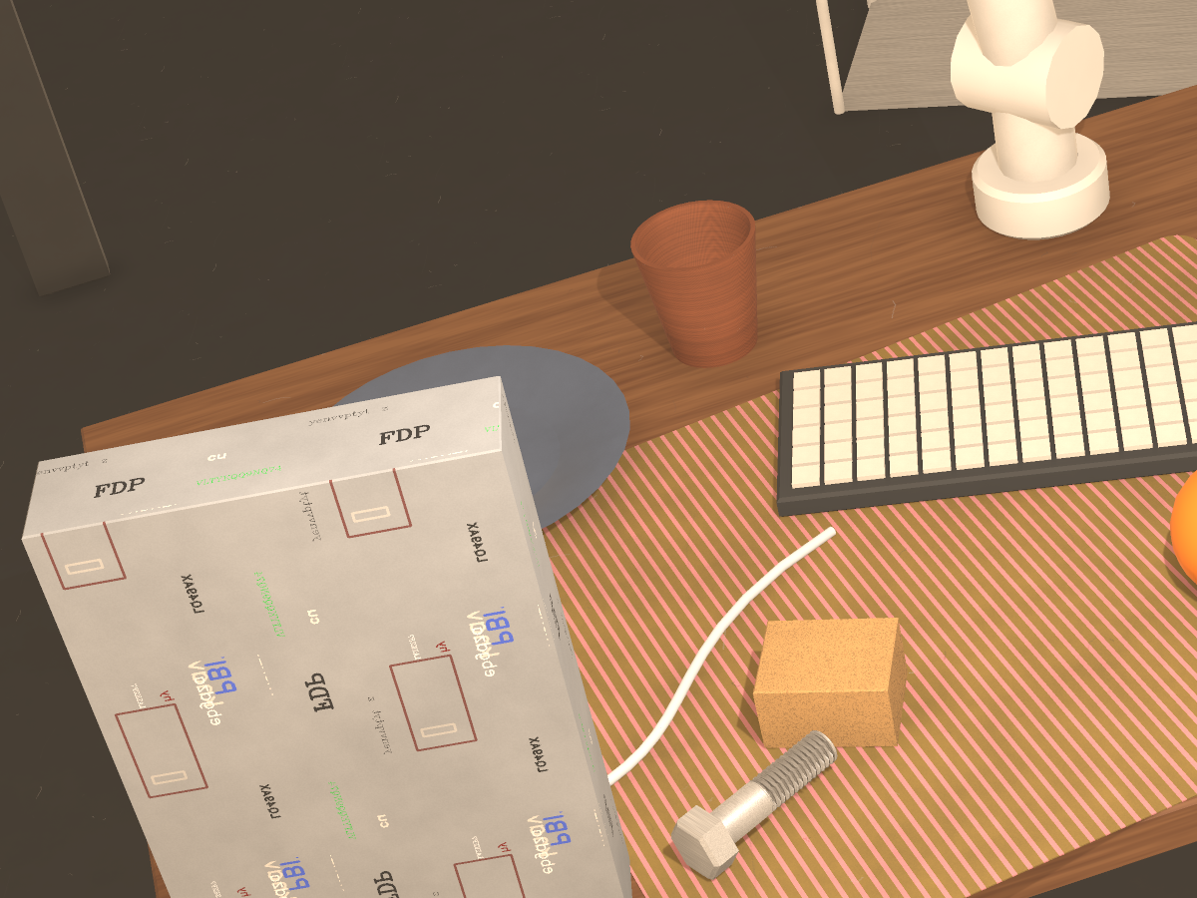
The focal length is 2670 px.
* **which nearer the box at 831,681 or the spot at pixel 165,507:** spot at pixel 165,507
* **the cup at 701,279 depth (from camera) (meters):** 1.6
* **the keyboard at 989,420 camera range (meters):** 1.6
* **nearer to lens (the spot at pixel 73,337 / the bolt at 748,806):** bolt at 748,806
